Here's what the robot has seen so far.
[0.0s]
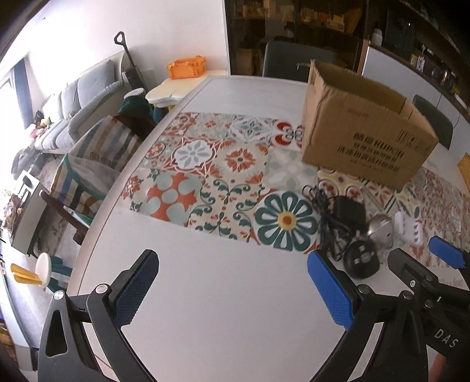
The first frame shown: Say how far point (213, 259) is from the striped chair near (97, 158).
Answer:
36.3 centimeters
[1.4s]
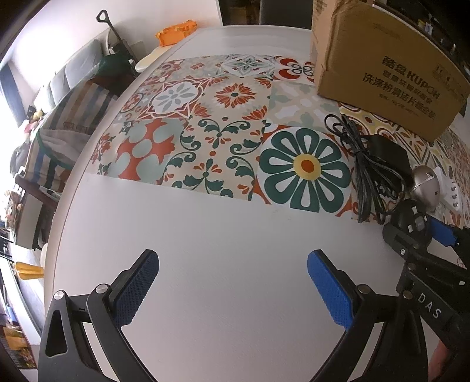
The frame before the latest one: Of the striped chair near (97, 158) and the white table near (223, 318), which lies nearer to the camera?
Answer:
The white table
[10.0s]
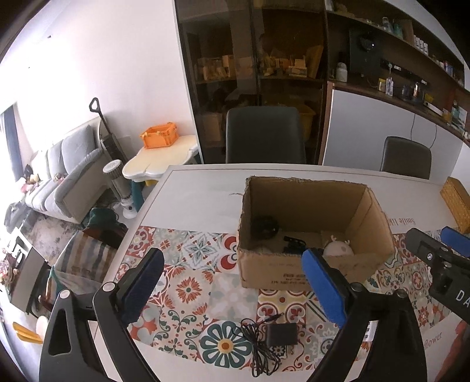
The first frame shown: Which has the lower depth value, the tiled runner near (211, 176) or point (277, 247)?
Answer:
Point (277, 247)
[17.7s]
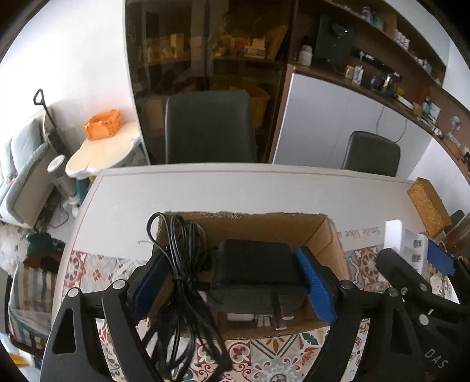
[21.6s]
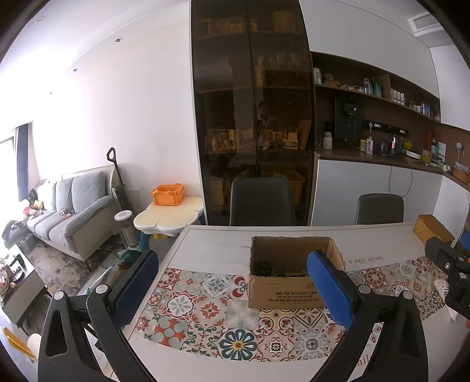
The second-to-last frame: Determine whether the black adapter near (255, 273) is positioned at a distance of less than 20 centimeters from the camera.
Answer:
Yep
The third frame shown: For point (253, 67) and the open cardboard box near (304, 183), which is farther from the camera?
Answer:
Point (253, 67)
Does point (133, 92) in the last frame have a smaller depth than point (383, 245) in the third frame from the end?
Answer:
Nope
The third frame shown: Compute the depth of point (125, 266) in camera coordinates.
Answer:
36.6 centimeters
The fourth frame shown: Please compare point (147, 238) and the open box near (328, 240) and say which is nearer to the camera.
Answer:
The open box near (328, 240)
